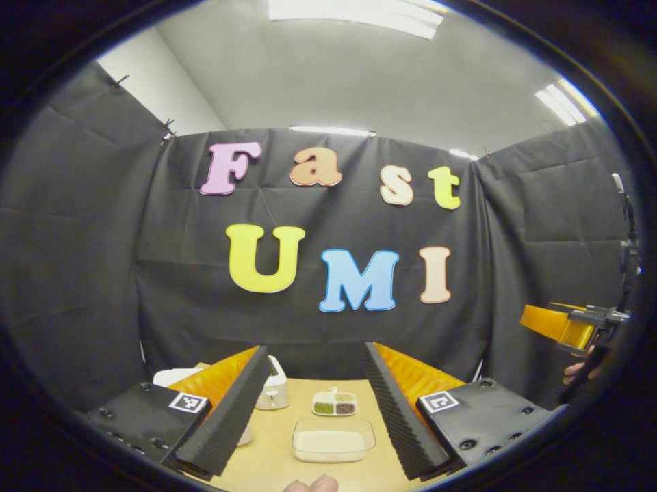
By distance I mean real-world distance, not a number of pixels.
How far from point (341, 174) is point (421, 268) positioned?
2.279 feet

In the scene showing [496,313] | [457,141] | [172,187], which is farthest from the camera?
[457,141]

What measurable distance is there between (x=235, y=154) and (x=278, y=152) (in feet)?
0.873

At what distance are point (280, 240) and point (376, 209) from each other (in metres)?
0.510

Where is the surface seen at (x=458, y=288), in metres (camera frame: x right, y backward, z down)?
(0.688, -0.982, 0.249)

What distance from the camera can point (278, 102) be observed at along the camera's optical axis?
2208mm

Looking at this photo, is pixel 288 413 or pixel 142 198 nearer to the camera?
pixel 288 413

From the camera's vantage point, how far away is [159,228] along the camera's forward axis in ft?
3.050

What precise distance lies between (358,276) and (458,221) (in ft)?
2.229

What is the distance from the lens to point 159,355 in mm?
782

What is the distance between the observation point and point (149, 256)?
88.5 cm

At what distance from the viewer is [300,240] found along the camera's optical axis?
102.3 centimetres

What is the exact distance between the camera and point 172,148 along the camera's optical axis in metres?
1.033

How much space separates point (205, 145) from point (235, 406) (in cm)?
147.6

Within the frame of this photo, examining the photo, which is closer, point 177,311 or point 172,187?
point 177,311

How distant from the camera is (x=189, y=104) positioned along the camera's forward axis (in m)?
1.675

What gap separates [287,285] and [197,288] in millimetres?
461

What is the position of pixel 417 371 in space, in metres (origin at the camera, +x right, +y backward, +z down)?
(0.054, -0.101, 0.083)

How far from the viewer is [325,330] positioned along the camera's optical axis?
0.978 meters

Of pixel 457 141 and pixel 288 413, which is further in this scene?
pixel 457 141

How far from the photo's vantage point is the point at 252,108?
2309 millimetres

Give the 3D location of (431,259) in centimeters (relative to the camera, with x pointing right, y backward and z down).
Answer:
(52.0, -101.5, 7.4)

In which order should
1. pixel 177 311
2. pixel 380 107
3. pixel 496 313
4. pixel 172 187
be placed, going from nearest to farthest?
1. pixel 496 313
2. pixel 177 311
3. pixel 172 187
4. pixel 380 107
